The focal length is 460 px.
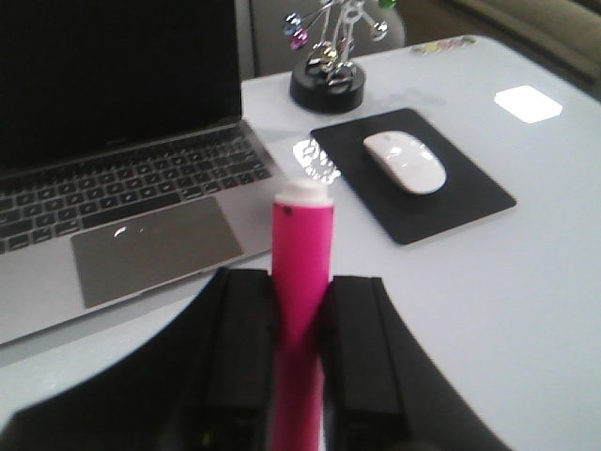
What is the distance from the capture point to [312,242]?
10.5cm

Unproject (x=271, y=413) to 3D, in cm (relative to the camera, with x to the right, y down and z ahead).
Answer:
(-0.5, 3.8, 8.5)

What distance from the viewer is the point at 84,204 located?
459 mm

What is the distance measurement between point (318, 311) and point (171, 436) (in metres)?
0.053

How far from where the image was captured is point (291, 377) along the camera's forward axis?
11.4cm

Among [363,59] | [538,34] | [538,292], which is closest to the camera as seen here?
[538,292]

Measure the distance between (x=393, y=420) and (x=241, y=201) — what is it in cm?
41.4

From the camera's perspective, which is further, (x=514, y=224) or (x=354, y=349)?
(x=514, y=224)

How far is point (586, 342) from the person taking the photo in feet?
1.302

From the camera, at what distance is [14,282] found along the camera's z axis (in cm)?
39.0

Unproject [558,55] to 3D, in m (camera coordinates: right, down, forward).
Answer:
(0.601, -0.348, 1.087)

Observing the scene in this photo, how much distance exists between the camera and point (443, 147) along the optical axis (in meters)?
0.587

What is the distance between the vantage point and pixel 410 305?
1.350 feet

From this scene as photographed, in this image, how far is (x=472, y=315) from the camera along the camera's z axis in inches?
16.09

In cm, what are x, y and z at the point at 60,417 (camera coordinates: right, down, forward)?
(-3.2, 2.8, 6.2)

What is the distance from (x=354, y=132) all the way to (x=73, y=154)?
33.3 centimetres

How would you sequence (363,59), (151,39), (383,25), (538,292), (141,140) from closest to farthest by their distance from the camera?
(538,292) → (151,39) → (141,140) → (383,25) → (363,59)

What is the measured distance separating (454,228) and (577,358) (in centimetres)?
15.8

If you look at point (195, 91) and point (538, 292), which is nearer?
point (538, 292)

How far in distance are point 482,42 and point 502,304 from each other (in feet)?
1.858

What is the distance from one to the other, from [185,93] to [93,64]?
101 millimetres

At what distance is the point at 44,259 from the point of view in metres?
0.408

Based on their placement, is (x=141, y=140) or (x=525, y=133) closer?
(x=141, y=140)
